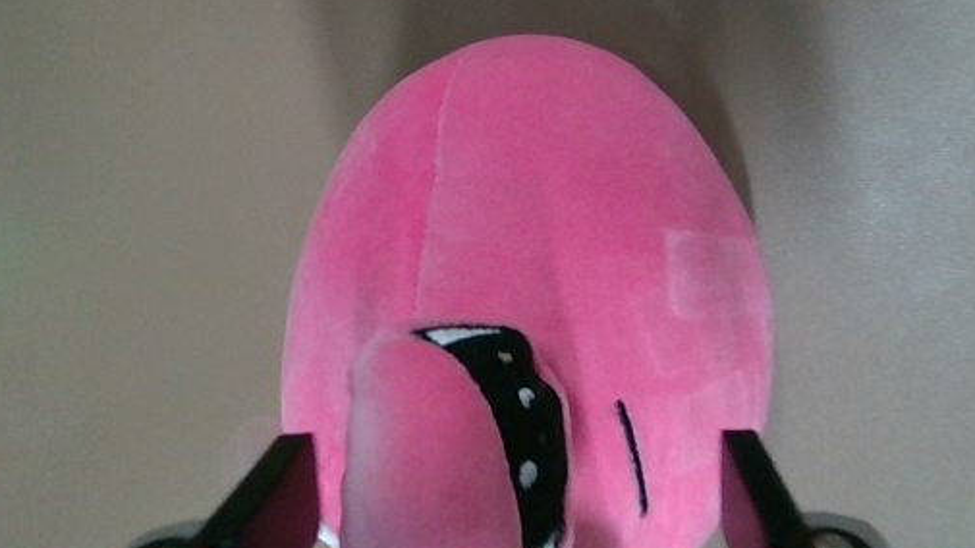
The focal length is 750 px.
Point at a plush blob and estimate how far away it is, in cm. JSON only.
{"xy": [528, 344], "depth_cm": 15.6}
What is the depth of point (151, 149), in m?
0.36
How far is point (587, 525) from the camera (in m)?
0.17
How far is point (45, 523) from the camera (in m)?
0.46
